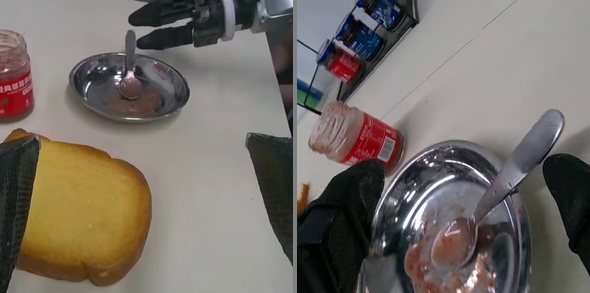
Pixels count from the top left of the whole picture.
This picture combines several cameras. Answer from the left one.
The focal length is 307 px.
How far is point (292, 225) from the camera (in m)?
0.076
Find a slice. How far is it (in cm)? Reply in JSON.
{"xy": [81, 214], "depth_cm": 21.7}
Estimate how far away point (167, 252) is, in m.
0.226
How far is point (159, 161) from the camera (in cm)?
29.6
